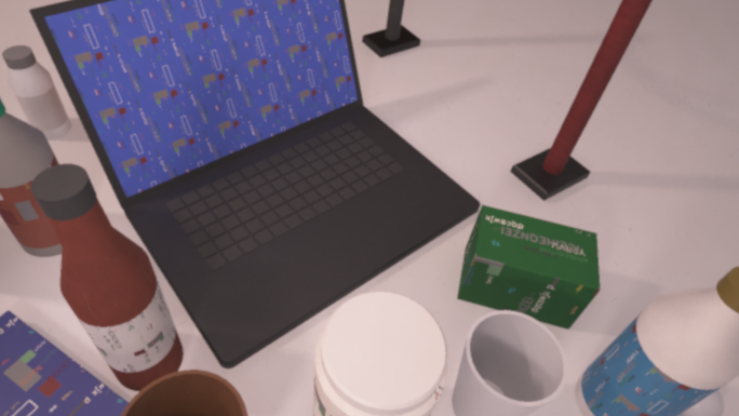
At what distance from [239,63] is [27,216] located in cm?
27.2

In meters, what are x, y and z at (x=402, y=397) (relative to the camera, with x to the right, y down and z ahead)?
(0.020, 0.114, 0.310)

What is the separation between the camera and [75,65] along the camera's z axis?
0.485m

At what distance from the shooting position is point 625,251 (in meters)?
0.601

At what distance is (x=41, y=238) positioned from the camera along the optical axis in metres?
0.496

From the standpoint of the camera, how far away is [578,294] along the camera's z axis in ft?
1.576

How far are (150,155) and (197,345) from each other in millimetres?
220

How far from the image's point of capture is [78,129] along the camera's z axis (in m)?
0.647

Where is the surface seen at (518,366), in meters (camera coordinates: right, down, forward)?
(0.126, 0.135, 0.443)

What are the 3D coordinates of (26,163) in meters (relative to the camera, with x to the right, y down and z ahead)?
(-0.301, -0.039, 0.437)

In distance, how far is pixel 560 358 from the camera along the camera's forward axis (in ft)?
1.290

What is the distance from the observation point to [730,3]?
1.075m

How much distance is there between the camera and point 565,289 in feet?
1.573

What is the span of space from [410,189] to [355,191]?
6.6cm

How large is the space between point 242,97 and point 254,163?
8.0 centimetres

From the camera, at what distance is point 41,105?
0.593 m
